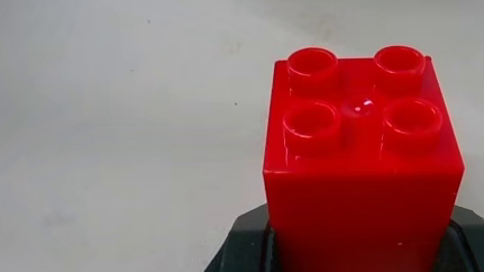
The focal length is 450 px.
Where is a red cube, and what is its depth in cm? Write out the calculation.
Position in the image: (365, 165)
Edge pixels: (264, 170), (463, 170)
Span in pixels = 463 - 264 = 199 px
Physical span: about 3.1 cm
Depth = focal length * physical span / span in pixels = 450 * 3.1 / 199 = 7.0 cm
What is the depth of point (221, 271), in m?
0.069
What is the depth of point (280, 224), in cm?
7.7
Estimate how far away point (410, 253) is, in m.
0.081
